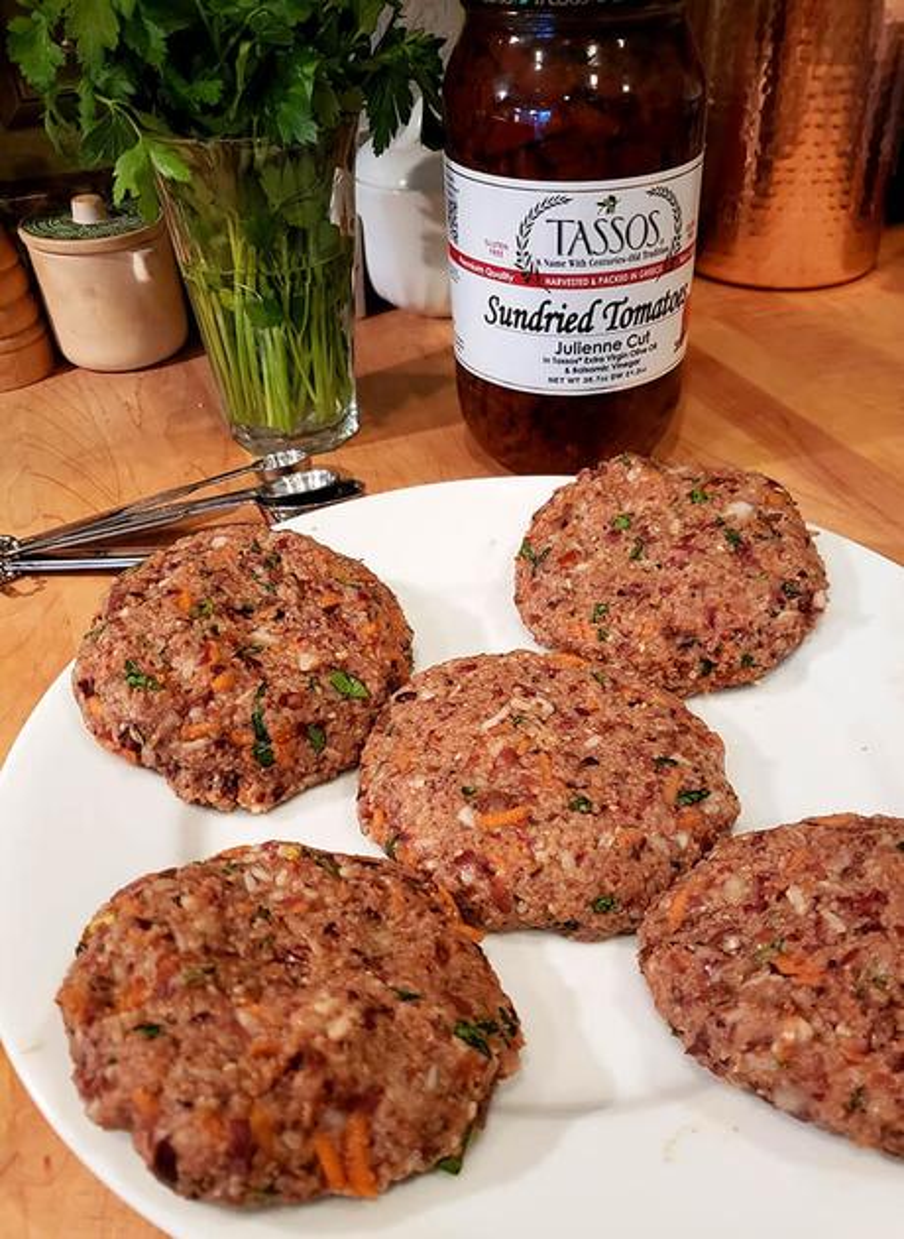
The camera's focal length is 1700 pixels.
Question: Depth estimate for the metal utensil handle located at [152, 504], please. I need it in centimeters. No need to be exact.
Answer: It's 67 centimeters away.

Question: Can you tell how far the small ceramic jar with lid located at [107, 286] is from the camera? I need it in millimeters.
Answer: It's about 737 millimeters away.

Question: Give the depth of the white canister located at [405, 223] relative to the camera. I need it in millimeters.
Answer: 774 millimeters, roughly.

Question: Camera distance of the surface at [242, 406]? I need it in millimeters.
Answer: It's 690 millimeters away.

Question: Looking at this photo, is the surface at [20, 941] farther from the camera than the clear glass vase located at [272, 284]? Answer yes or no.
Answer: No.

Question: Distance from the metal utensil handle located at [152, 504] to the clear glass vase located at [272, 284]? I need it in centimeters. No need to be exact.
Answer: roughly 10 centimeters

